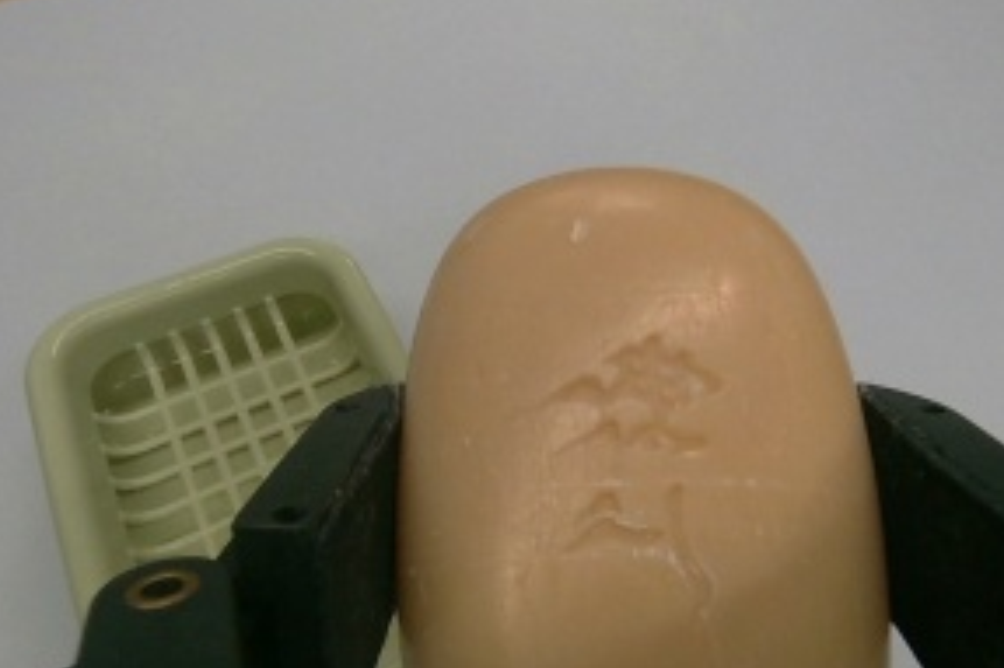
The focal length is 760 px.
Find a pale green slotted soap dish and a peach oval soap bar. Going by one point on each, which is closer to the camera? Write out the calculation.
Pale green slotted soap dish: pixel (190, 368), depth ≈ 20.4 cm
Peach oval soap bar: pixel (645, 613), depth ≈ 7.1 cm
Comparison: 7.1 < 20.4
Closer: peach oval soap bar
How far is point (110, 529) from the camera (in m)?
0.17
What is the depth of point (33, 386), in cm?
18.1
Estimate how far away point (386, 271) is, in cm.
24.4
